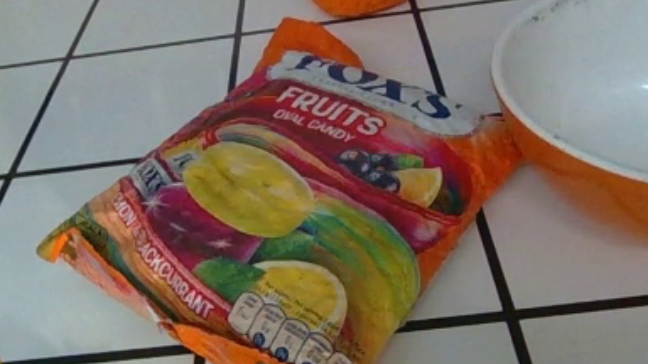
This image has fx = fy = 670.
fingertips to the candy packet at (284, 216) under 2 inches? No.
